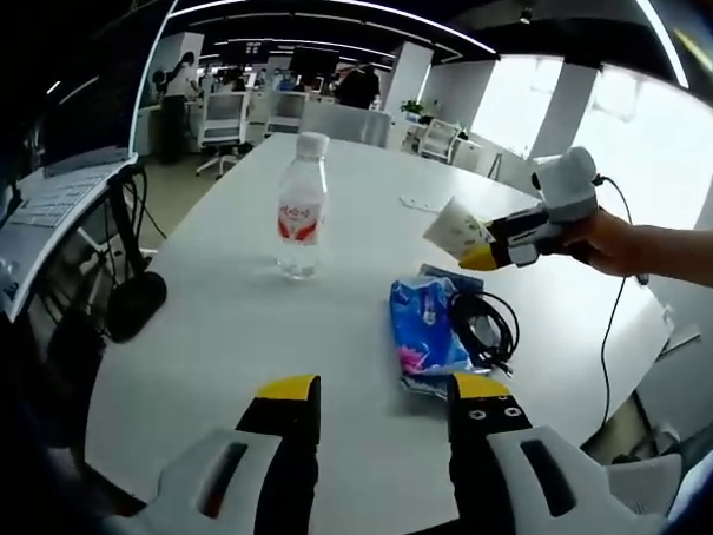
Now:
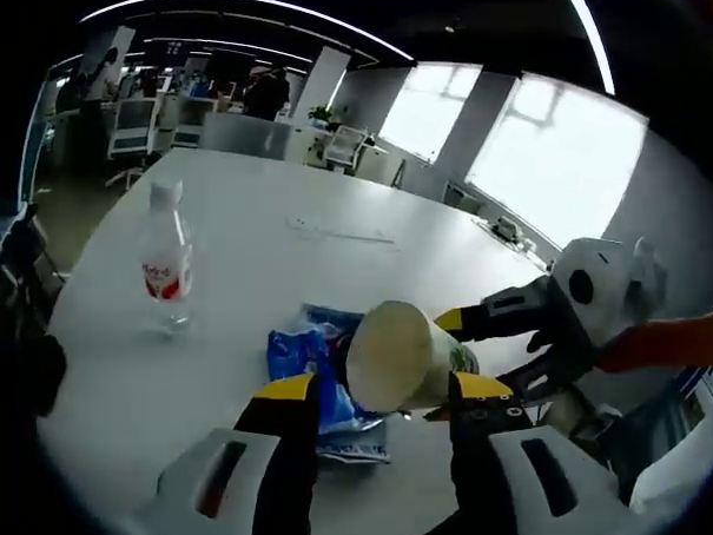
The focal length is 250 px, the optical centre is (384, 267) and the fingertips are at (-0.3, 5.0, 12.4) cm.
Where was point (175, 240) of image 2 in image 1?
[319, 187]
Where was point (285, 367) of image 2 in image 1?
[406, 314]
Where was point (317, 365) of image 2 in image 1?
[435, 316]
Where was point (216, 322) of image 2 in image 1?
[338, 273]
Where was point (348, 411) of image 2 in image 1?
[463, 354]
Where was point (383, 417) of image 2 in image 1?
[487, 371]
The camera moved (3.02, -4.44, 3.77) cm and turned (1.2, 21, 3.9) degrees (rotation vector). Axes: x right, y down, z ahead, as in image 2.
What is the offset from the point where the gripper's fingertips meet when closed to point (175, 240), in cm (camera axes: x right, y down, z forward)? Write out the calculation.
Match in image 1: (319, 187)
Lens distortion: noticeable, but triangulation still works here
With the camera's turn undone = (319, 187) rotated by (-1.2, -21, -3.9) degrees = (199, 187)
Disparity in y = 187 - 240 = -53 px
Pixels from centre = 187 - 267 = -80 px
Depth = (focal length * move down - pixels from centre * move ahead) / disparity = (250 * (-4.44) - (-80) * 3.77) / (-53) = (-1110 - (-301.6)) / (-53) = -808.4 / (-53) = 15.3 cm
Right of the camera ~ -17.5 cm
Down from the camera ~ -2.2 cm
Offset = (right, down, depth) - fingertips = (-17.5, -2.2, 15.3) - (-0.3, 5.0, 12.4) = (-17.2, -7.2, 2.9) cm
Between the fingers? no
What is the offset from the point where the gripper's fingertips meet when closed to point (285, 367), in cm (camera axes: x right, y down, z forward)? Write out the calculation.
Match in image 1: (406, 314)
Lens distortion: too large to triangulate
Estimated depth ~ 23.3 cm
Right of the camera ~ -10.4 cm
Down from the camera ~ 10.4 cm
Offset = (right, down, depth) - fingertips = (-10.4, 10.4, 23.3) - (-0.3, 5.0, 12.4) = (-10.1, 5.4, 10.9) cm
Between the fingers? no
